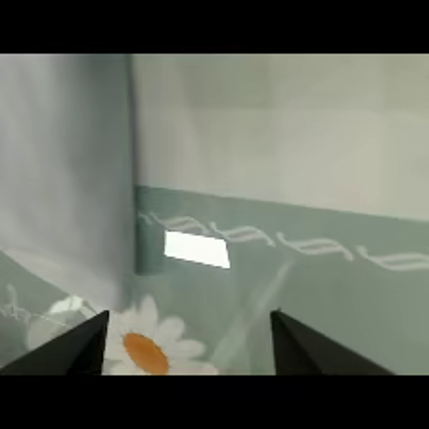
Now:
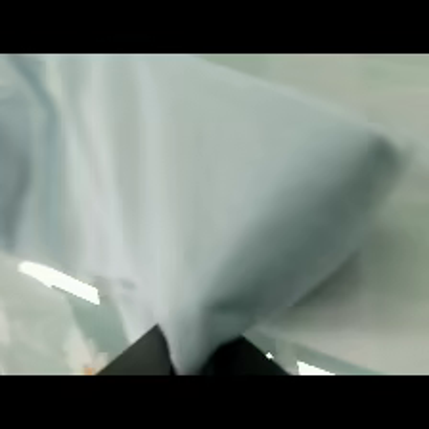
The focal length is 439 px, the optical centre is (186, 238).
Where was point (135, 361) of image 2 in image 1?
on the gripper
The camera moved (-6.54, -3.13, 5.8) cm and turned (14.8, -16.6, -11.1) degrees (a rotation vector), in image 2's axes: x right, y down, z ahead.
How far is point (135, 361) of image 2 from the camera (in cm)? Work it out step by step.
In image 1: it moves with the camera, so can't triangulate
Depth ≈ 14.0 cm
